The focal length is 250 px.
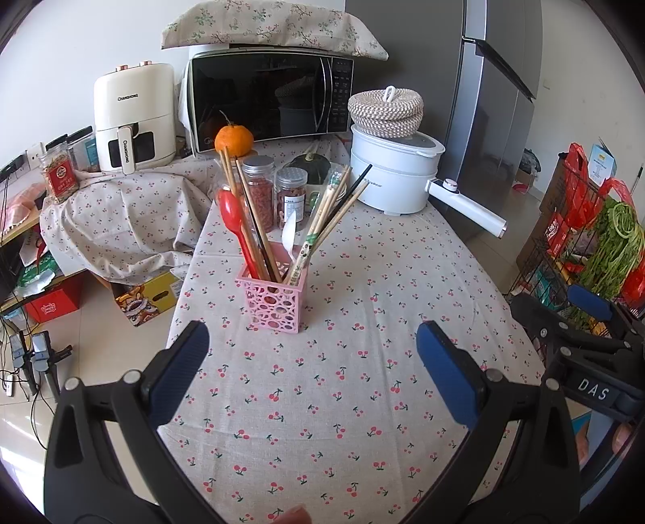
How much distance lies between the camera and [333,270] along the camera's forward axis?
0.43 metres

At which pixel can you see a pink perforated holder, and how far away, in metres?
(275, 300), 0.289 metres

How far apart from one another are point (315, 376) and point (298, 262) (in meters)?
0.14

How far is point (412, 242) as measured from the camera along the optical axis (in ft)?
1.64

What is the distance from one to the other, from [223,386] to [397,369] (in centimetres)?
22.5

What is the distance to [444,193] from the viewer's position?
484mm

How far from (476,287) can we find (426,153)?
0.29 metres

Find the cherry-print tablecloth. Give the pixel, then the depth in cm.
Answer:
[363, 403], 25.4 cm

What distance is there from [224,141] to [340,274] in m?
0.34

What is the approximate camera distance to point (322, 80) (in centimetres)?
55.4

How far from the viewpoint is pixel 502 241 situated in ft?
3.52

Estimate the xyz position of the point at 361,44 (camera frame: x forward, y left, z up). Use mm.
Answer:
(489, -136, 574)

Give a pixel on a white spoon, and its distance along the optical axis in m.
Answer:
[290,236], 0.289 m

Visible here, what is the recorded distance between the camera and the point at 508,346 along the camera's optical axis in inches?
11.59

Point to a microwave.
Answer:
(270, 99)

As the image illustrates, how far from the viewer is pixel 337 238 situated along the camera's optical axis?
19.52 inches

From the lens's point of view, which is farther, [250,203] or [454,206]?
[454,206]

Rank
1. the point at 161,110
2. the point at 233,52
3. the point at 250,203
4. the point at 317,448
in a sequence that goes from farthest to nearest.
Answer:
the point at 161,110 → the point at 233,52 → the point at 250,203 → the point at 317,448

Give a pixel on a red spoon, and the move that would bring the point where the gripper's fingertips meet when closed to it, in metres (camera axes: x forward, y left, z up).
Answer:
(234, 218), offset (0.122, 0.082, 0.072)

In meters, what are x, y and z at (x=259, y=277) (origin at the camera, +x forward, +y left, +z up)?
(0.305, 0.065, -0.029)

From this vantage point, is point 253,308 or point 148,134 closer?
point 253,308

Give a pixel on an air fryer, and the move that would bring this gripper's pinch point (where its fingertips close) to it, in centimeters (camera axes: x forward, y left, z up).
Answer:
(133, 117), offset (27.9, 42.5, 35.9)

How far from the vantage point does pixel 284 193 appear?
1.459ft
